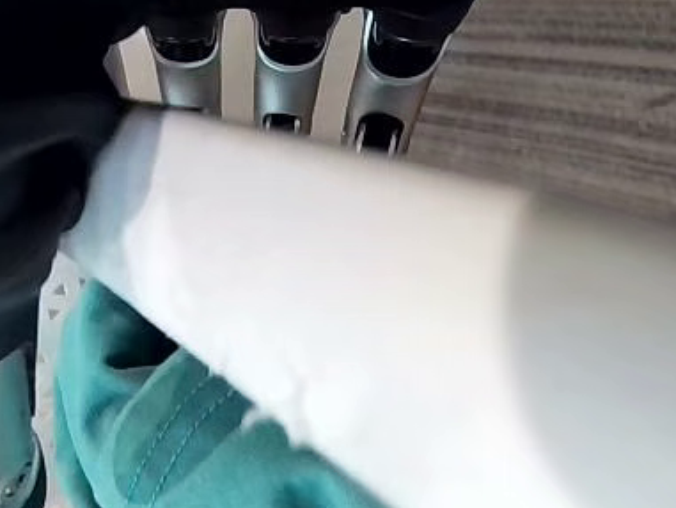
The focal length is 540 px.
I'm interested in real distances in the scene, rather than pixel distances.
Query: Straight-line distance, point (348, 476) to point (316, 425)?
Result: Just about 14 mm.
Query: Looking at this photo, is point (538, 475) farther from the camera than point (0, 395)?
Result: nope
Query: Point (348, 476) is how far from the camera?
Result: Close to 72 mm.
